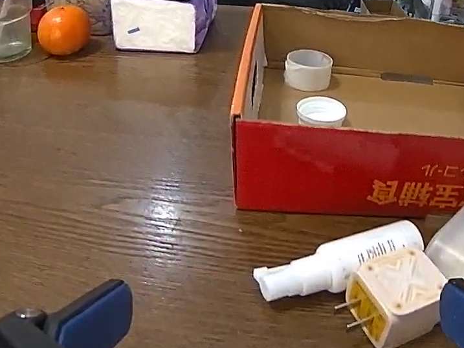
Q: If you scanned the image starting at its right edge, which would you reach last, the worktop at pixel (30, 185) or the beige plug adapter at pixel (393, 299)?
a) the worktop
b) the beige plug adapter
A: a) the worktop
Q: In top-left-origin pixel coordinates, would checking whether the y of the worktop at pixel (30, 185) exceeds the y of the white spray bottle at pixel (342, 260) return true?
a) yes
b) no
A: b) no
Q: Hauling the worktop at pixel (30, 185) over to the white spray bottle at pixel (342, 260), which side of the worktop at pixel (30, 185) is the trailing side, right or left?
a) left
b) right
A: a) left
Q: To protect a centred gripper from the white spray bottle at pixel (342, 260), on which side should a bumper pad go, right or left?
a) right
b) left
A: a) right
